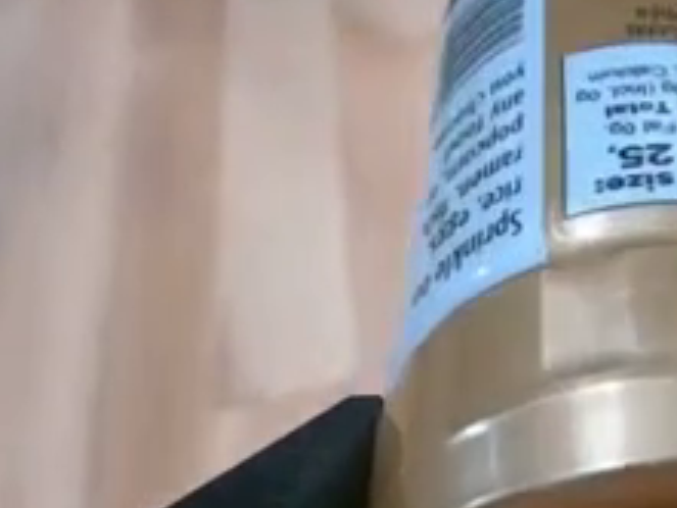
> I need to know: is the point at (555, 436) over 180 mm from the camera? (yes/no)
no
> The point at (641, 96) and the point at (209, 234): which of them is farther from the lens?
the point at (209, 234)
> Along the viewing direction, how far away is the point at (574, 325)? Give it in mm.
80 mm
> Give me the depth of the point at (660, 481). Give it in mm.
69 mm
